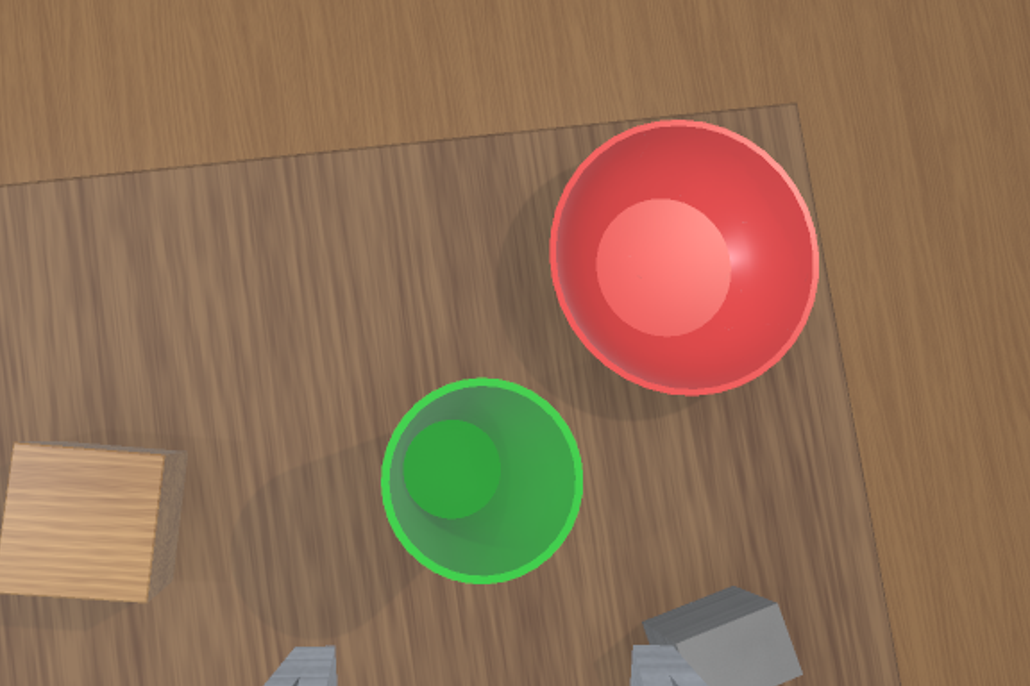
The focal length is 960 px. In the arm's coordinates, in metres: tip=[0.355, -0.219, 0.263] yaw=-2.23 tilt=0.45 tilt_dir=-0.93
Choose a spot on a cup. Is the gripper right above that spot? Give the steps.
Cup: at (481, 481)
Spot straight below the gripper: (390, 514)
Offset right in the picture ~ 0.049 m
Offset up in the picture ~ 0.006 m
Picture right, in the arm's axes = (cos(yaw), sin(yaw)) = (cos(-2.23), sin(-2.23)) = (-0.612, -0.790)
Picture up, in the arm's axes = (-sin(yaw), cos(yaw)) = (0.790, -0.612)
Move = offset right * picture right + offset up * picture up = 0.049 * (-0.612, -0.790) + 0.006 * (0.790, -0.612) = (-0.025, -0.042) m
Target = tip + move = (0.355, -0.219) + (-0.025, -0.042) = (0.330, -0.261) m
Length of the move = sqrt((-0.025)**2 + (-0.042)**2) = 0.049 m
Lined up (within 0.02 m)? 0.049 >= 0.02, so no
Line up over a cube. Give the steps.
Cube: at (90, 520)
Spot straight below the gripper: (390, 514)
Offset right in the picture ~ -0.116 m
Offset up in the picture ~ -0.005 m
Picture right, in the arm's axes = (cos(yaw), sin(yaw)) = (cos(-2.23), sin(-2.23)) = (-0.612, -0.790)
Picture up, in the arm's axes = (-sin(yaw), cos(yaw)) = (0.790, -0.612)
Move = offset right * picture right + offset up * picture up = -0.116 * (-0.612, -0.790) + (-0.005) * (0.790, -0.612) = (0.067, 0.095) m
Target = tip + move = (0.355, -0.219) + (0.067, 0.095) = (0.422, -0.124) m
Length of the move = sqrt(0.067**2 + 0.095**2) = 0.116 m
Lined up before moving (within 0.02 m)? 0.116 >= 0.02, so no
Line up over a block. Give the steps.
Block: at (730, 642)
Spot straight below the gripper: (390, 514)
Offset right in the picture ~ 0.152 m
Offset up in the picture ~ -0.063 m
Picture right, in the arm's axes = (cos(yaw), sin(yaw)) = (cos(-2.23), sin(-2.23)) = (-0.612, -0.790)
Picture up, in the arm's axes = (-sin(yaw), cos(yaw)) = (0.790, -0.612)
Move = offset right * picture right + offset up * picture up = 0.152 * (-0.612, -0.790) + (-0.063) * (0.790, -0.612) = (-0.143, -0.082) m
Target = tip + move = (0.355, -0.219) + (-0.143, -0.082) = (0.212, -0.301) m
Length of the move = sqrt((-0.143)**2 + (-0.082)**2) = 0.165 m
Lined up before moving (within 0.02 m)? 0.165 >= 0.02, so no
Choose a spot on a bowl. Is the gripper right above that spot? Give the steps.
Bowl: at (683, 258)
Spot straight below the gripper: (390, 514)
Offset right in the picture ~ 0.152 m
Offset up in the picture ~ 0.117 m
Picture right, in the arm's axes = (cos(yaw), sin(yaw)) = (cos(-2.23), sin(-2.23)) = (-0.612, -0.790)
Picture up, in the arm's axes = (-sin(yaw), cos(yaw)) = (0.790, -0.612)
Move = offset right * picture right + offset up * picture up = 0.152 * (-0.612, -0.790) + 0.117 * (0.790, -0.612) = (-0.001, -0.192) m
Target = tip + move = (0.355, -0.219) + (-0.001, -0.192) = (0.354, -0.411) m
Length of the move = sqrt((-0.001)**2 + (-0.192)**2) = 0.192 m
Lined up (within 0.02 m)? 0.192 >= 0.02, so no
